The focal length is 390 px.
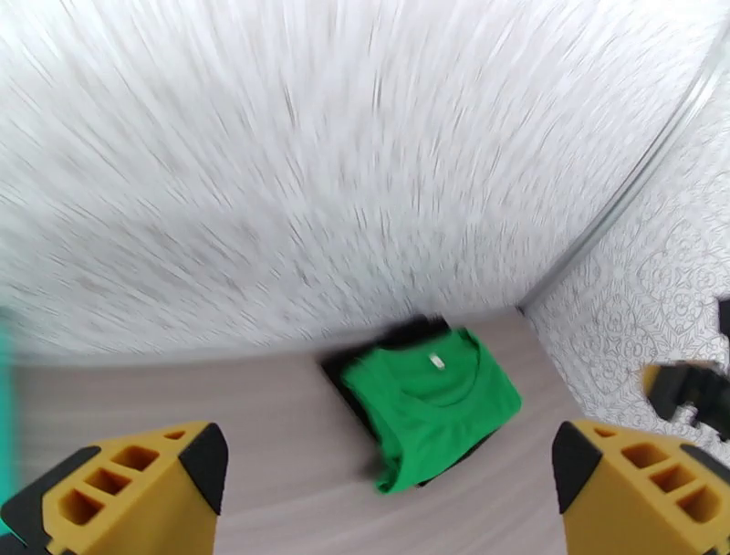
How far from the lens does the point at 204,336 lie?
0.421 meters

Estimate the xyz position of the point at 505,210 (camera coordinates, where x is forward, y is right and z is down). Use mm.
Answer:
(520, 182, -86)

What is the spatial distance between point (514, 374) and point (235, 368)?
49.9 cm

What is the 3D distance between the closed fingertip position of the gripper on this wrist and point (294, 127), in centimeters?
26.9

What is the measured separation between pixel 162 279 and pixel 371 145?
24.0 centimetres

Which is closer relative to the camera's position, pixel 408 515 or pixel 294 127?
pixel 294 127

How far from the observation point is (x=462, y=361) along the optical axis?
553 millimetres

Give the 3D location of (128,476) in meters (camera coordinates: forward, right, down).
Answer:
(0.056, -0.051, 0.042)

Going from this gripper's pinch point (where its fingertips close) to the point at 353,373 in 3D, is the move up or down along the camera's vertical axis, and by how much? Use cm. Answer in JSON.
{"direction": "down", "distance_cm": 7.2}

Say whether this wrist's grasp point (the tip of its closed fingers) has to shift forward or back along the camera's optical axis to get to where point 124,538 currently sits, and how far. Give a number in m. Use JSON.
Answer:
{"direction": "back", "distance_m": 0.047}

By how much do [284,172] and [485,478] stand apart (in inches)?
19.02

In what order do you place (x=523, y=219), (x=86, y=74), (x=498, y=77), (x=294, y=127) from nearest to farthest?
(x=86, y=74) < (x=294, y=127) < (x=498, y=77) < (x=523, y=219)

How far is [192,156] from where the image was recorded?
265mm

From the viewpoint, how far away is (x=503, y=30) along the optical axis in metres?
0.295

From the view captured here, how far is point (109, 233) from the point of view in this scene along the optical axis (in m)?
0.268

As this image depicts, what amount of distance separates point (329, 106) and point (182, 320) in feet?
0.904

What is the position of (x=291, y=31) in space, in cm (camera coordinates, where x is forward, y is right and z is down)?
(22.7, -6.1, -17.0)

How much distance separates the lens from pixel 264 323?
1.493 feet

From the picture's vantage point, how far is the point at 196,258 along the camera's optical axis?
1.108 ft

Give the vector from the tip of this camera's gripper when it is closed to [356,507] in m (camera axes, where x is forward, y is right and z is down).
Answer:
(0.289, -0.026, 0.225)

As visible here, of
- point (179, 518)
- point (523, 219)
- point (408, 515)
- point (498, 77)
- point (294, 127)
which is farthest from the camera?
point (523, 219)

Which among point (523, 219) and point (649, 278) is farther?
point (649, 278)

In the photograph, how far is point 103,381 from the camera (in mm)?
337

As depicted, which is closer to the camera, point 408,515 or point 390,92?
point 390,92

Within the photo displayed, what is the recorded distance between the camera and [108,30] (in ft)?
0.509

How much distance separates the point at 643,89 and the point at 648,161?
0.190m

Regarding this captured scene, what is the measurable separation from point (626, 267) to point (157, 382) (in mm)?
831
